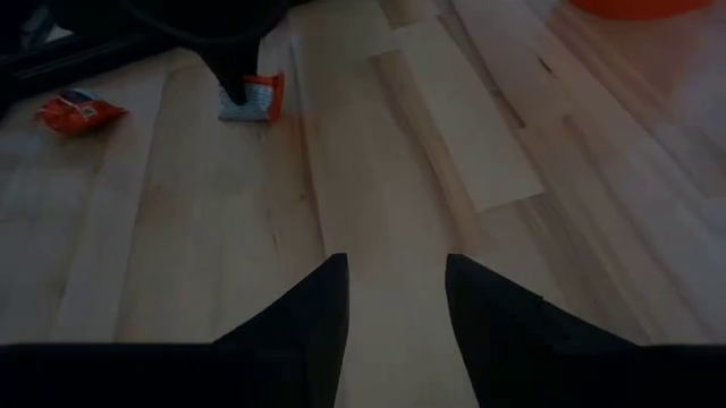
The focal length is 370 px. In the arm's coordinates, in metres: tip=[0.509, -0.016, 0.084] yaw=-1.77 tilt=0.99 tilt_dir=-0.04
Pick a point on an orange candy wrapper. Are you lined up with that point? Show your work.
Orange candy wrapper: at (76, 112)
Going straight down, the gripper lands at: (431, 346)
Gap right in the picture ≈ -0.285 m
Gap up in the picture ≈ 0.203 m
Picture right, in the arm's axes = (cos(yaw), sin(yaw)) = (cos(-1.77), sin(-1.77)) = (-0.198, -0.980)
Picture up, in the arm's axes = (-sin(yaw), cos(yaw)) = (0.980, -0.198)
Move = gap right * picture right + gap up * picture up = -0.285 * (-0.198, -0.980) + 0.203 * (0.980, -0.198) = (0.255, 0.239) m
Goal = tip + move = (0.509, -0.016) + (0.255, 0.239) = (0.764, 0.223) m
Distance to move = sqrt(0.255^2 + 0.239^2) = 0.349 m
Lined up (within 0.02 m)? 0.349 >= 0.02, so no
